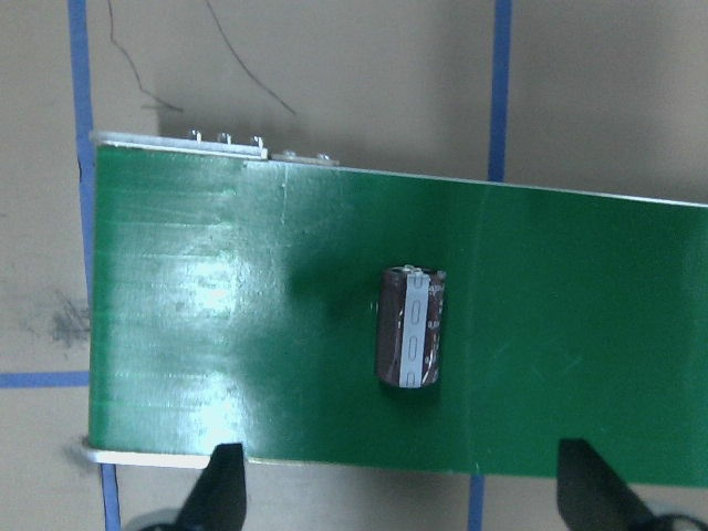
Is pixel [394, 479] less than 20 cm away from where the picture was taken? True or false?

False

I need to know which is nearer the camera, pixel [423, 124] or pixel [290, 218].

Pixel [290, 218]

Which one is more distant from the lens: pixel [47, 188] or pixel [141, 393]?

Pixel [47, 188]

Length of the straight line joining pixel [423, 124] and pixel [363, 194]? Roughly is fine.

9 cm

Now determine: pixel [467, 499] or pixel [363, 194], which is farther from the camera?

Pixel [467, 499]

